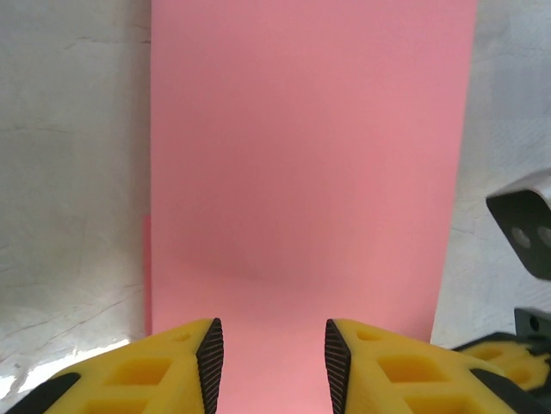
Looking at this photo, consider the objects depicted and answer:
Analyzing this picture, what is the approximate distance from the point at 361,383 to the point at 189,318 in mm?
87

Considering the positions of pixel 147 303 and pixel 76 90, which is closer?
pixel 76 90

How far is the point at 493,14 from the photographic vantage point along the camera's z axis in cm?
25.0

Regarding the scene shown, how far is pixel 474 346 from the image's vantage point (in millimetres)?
145

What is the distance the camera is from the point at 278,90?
0.140 metres

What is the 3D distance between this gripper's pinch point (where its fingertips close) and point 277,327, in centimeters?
6.9

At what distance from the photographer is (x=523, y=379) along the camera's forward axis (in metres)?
0.115

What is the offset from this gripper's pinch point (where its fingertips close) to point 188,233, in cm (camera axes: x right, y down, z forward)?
(-3.2, -2.6, 3.5)

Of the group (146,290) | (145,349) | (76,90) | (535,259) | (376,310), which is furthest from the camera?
(376,310)

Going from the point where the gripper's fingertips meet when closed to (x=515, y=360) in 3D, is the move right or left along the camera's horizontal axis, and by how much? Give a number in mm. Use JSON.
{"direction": "right", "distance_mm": 92}

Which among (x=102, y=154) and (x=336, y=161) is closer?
(x=102, y=154)

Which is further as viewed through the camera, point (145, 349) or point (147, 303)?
point (147, 303)

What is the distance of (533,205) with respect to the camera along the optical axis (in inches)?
5.23

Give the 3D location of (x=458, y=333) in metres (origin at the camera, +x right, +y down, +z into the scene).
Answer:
(0.158, 0.105, 0.282)

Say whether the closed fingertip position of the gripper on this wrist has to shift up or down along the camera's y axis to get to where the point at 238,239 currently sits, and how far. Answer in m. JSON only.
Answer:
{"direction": "up", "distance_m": 0.022}

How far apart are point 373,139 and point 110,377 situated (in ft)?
0.510

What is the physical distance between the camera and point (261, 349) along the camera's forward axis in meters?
0.156

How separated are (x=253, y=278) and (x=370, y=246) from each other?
7.5cm

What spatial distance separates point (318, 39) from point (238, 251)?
9.8 cm

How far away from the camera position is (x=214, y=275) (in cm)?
13.6

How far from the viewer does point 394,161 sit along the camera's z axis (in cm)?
18.8

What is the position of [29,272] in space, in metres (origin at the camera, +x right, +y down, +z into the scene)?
(-0.073, 0.020, 0.101)

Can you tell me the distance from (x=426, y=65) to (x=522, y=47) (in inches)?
6.63

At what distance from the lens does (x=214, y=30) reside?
12.3cm

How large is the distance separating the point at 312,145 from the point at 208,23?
65 millimetres

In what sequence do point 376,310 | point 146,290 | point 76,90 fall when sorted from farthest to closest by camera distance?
point 376,310
point 146,290
point 76,90

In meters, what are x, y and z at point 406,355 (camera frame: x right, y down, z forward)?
(0.029, 0.031, 0.070)
